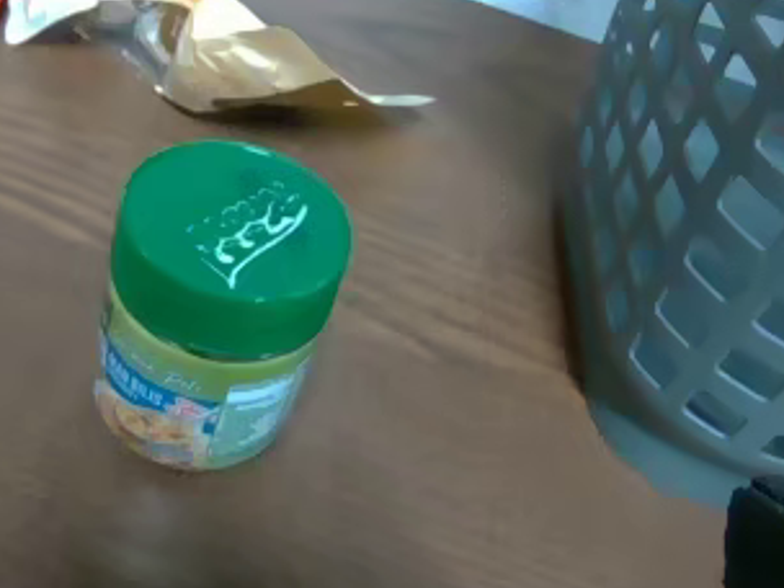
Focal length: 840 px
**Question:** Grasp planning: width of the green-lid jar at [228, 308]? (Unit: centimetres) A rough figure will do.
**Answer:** 6 cm.

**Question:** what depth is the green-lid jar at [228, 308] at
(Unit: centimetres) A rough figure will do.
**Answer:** 21 cm.

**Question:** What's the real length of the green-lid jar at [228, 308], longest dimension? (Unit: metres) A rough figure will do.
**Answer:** 0.10 m.

